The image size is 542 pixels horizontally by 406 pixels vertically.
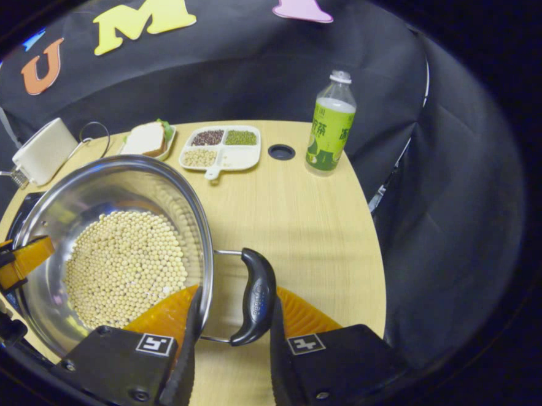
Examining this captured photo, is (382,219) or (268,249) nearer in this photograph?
(268,249)

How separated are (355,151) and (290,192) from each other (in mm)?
498

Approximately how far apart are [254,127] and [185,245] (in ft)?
1.178

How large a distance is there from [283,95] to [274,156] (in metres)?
0.309

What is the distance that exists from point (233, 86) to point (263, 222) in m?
0.484

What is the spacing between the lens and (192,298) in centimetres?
10.7

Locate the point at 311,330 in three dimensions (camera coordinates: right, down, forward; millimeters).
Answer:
(24, 71, 79)

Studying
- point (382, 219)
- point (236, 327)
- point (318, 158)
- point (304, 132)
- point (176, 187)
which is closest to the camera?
point (176, 187)

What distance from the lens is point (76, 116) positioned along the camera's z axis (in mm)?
407

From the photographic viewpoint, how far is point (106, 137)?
45.4 centimetres

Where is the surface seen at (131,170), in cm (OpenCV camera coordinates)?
(-15.2, -4.4, 17.6)

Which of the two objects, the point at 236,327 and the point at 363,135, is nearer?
the point at 236,327

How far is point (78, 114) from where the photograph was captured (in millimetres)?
405

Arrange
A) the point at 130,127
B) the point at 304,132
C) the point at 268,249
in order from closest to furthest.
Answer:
the point at 268,249, the point at 304,132, the point at 130,127

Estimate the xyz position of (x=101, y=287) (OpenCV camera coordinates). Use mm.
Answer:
(-187, 111, 143)

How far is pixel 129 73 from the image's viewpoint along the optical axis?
0.367m

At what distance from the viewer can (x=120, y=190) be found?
0.626 ft

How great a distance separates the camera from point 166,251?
0.182 metres

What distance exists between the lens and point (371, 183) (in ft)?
2.730

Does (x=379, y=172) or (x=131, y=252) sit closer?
(x=131, y=252)

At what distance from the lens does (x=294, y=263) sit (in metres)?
0.253

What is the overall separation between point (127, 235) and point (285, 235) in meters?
0.211

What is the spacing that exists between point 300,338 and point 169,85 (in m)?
0.689
